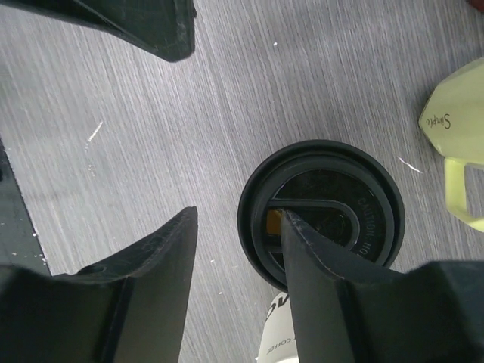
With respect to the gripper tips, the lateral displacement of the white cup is 27 millimetres right.
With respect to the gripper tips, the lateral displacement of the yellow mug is 138 millimetres right.
